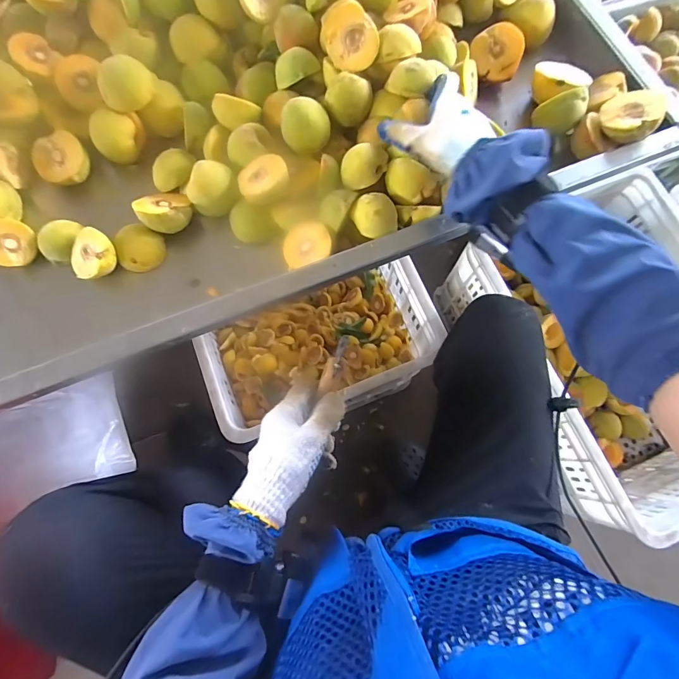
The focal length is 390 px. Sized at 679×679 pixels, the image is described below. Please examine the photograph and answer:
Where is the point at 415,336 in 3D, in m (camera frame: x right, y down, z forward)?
(0.135, -0.005, 0.694)

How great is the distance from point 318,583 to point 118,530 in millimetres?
201

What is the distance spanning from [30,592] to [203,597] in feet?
0.47

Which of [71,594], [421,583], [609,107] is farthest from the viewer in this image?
[609,107]

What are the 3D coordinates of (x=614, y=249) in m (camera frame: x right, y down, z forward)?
(0.205, -0.067, 0.291)

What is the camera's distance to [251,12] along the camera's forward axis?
46.6cm

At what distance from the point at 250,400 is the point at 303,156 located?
38.2 centimetres

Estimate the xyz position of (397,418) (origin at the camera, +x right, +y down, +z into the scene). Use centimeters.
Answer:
(11.9, 16.3, 80.4)

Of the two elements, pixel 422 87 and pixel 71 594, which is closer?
pixel 71 594

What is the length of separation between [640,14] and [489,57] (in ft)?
1.65

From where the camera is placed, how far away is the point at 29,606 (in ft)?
1.03

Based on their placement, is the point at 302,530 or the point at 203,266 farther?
the point at 302,530

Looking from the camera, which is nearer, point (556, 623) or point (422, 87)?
point (556, 623)

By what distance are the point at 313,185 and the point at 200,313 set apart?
0.21m

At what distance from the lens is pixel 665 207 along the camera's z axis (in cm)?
66.5

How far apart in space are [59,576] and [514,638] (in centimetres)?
34.9

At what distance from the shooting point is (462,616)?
0.722 feet

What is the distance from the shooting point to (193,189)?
46.0 cm

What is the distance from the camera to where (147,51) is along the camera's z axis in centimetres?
49.1

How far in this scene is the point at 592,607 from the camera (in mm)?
209

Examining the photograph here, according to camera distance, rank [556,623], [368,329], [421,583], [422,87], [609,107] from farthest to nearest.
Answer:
[368,329]
[609,107]
[422,87]
[421,583]
[556,623]

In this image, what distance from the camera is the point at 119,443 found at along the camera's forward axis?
601 mm

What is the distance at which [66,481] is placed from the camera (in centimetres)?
54.8
